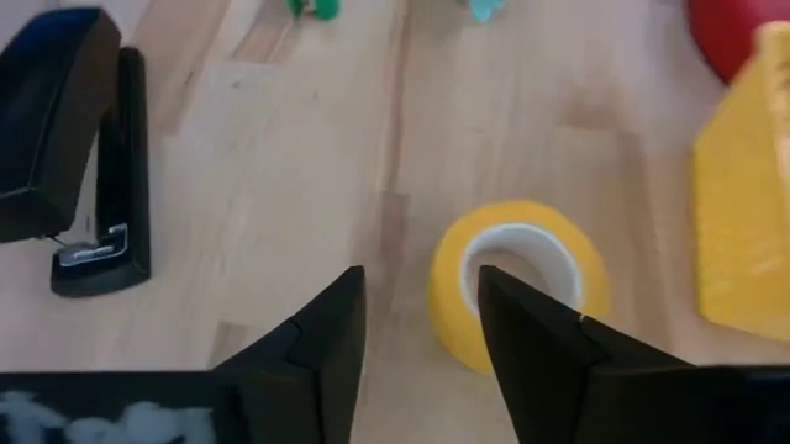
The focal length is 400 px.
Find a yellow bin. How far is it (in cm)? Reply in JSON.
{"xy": [742, 170], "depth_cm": 14.4}
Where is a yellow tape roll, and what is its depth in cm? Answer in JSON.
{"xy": [522, 228], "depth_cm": 14.7}
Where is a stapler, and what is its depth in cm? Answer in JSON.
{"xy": [72, 79], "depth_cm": 14.0}
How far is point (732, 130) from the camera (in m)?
0.156
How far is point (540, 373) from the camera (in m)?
0.074
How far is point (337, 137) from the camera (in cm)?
18.8
